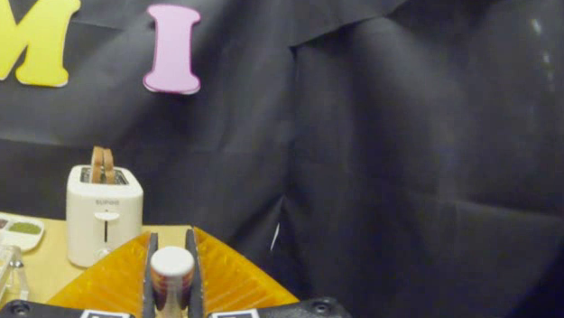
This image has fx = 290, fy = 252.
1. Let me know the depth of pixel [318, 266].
About 76.8 cm.
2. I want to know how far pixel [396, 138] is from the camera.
Maybe 62.3 cm.
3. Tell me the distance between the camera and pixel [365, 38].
I'd estimate 68.5 cm.
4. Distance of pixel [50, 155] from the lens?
55.0 cm or so.
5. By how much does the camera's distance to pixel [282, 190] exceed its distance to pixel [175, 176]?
Pixel [282, 190] is 17.5 cm farther back.
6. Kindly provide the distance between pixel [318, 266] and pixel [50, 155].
roughly 79.2 cm
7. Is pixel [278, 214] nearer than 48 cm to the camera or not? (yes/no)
no
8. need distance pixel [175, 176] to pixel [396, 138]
Best guess: 59.3 cm.
